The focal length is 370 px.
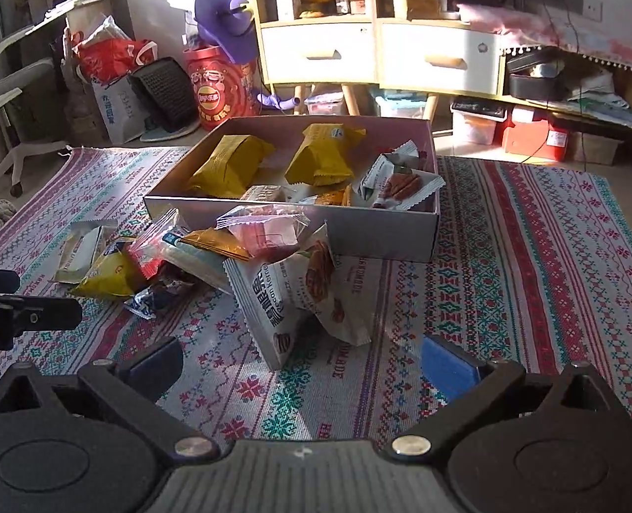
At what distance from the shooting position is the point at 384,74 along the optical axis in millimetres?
1031

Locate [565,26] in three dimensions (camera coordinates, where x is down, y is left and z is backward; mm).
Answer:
(-706, -784, -775)

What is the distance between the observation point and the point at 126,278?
256 mm

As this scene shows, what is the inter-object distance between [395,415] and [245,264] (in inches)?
5.02

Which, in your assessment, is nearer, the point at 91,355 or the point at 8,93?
the point at 91,355

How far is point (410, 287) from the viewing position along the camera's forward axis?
259 millimetres

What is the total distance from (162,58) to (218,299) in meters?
1.525

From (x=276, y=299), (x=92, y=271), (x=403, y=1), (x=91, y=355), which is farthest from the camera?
(x=403, y=1)

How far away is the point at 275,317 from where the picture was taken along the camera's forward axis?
20.0 cm

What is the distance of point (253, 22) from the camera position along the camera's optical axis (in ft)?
3.476

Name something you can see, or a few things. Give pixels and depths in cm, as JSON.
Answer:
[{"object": "white nut packet", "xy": [275, 303], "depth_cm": 19.7}, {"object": "pink box", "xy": [379, 234], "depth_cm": 26.7}]

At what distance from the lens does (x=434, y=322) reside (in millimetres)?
232

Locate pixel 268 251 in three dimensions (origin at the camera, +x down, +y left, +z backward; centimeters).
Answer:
(-0.3, 2.8, -21.8)

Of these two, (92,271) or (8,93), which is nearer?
(92,271)

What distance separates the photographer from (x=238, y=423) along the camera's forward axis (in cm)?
18.8

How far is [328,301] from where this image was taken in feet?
0.671

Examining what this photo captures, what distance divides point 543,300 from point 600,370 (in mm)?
71

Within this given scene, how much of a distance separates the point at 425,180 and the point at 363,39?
0.914 m
